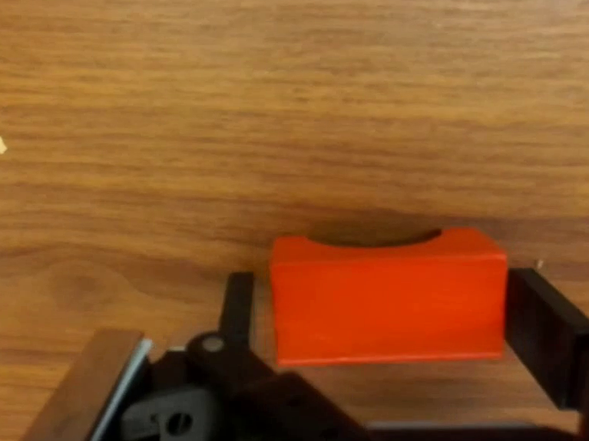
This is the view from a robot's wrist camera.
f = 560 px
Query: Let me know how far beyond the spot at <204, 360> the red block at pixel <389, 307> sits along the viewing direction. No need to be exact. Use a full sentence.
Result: From the viewpoint, the red block at pixel <389, 307> is farther than the spot at <204, 360> by approximately 0.03 meters.
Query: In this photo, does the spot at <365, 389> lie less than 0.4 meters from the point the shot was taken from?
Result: Yes.
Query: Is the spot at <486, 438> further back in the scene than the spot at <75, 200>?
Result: No.
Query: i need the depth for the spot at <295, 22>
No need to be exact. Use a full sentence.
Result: The spot at <295, 22> appears at a camera distance of 0.16 meters.
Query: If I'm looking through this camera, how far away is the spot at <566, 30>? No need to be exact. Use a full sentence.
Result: From the lens, the spot at <566, 30> is about 0.16 meters away.
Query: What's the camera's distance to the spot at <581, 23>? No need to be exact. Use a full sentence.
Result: Measured from the camera, the spot at <581, 23> is 0.16 meters away.
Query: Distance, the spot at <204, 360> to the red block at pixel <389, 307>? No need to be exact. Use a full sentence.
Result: The real-world distance between the spot at <204, 360> and the red block at pixel <389, 307> is approximately 0.06 meters.
